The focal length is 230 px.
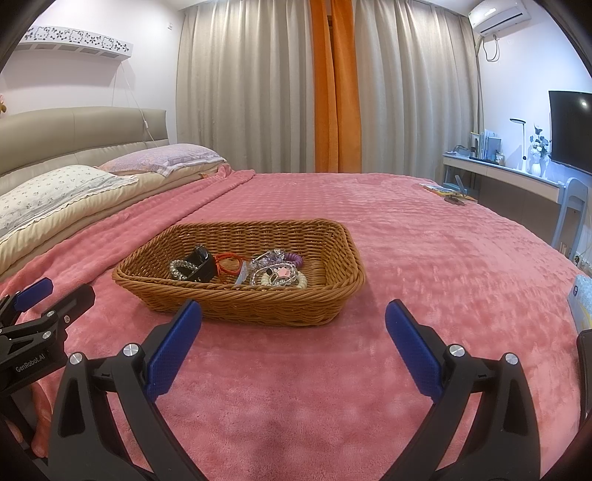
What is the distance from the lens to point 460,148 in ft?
5.124

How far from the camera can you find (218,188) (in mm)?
924

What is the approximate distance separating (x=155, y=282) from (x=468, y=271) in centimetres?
42.4

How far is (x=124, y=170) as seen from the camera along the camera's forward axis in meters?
0.761

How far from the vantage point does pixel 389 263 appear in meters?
0.331

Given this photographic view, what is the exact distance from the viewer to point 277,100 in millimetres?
1733

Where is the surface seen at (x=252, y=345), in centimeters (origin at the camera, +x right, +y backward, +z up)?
(-4.1, -19.9, -10.0)

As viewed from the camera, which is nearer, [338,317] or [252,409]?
[252,409]

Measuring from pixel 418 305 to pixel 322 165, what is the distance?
187.1 centimetres

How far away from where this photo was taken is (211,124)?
74.36 inches

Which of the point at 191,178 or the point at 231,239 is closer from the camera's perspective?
the point at 231,239

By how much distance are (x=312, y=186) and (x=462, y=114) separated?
78.49 inches

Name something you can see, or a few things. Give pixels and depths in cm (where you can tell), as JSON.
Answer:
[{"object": "black watch", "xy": [202, 262], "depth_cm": 26.8}, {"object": "clear bead bracelet", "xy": [181, 268]}, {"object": "purple coil", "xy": [293, 257]}, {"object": "brown wicker basket", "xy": [259, 307], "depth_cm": 20.2}, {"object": "desk", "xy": [503, 173]}, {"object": "pink blanket", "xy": [425, 259], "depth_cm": 33.4}]

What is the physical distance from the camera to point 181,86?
67.69 inches

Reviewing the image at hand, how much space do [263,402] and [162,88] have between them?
2388 mm

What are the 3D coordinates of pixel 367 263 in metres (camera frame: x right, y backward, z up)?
(0.109, -0.332, -0.035)

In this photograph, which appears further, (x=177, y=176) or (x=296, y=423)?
(x=177, y=176)

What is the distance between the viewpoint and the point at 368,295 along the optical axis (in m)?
0.262
